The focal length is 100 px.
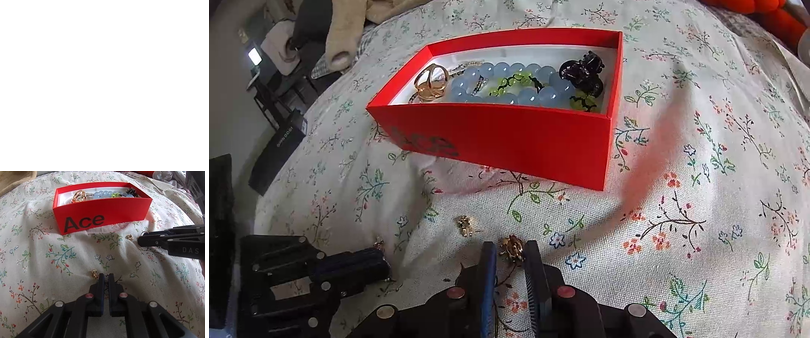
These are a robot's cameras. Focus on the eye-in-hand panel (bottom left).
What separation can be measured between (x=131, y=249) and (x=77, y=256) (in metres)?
0.08

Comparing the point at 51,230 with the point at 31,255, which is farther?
the point at 51,230

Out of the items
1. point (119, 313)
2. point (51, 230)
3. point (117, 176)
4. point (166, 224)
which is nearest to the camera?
point (119, 313)

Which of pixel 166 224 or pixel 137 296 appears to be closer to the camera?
pixel 137 296

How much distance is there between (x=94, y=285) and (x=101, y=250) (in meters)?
0.07

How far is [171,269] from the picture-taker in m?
0.12

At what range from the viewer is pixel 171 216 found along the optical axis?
0.783 feet

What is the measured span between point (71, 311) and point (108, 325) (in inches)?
2.05

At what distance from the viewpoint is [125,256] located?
0.438 ft

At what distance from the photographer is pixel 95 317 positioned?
0.09 meters

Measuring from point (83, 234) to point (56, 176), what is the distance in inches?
15.22

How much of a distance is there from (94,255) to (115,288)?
6.7cm

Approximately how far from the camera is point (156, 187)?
401 mm

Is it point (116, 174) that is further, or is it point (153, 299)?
point (116, 174)

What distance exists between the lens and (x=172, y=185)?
0.42m

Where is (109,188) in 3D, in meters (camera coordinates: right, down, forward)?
(0.015, -0.154, 0.187)

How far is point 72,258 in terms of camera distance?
134mm

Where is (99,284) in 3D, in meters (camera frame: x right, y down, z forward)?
(-0.003, 0.030, 0.094)

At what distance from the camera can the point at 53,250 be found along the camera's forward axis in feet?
0.44

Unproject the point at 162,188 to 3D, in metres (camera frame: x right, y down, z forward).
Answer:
(0.351, -0.391, 0.389)

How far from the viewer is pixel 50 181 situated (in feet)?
0.94

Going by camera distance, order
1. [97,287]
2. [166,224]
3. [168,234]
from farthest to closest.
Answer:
[166,224] > [168,234] > [97,287]

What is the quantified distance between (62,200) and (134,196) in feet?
0.49
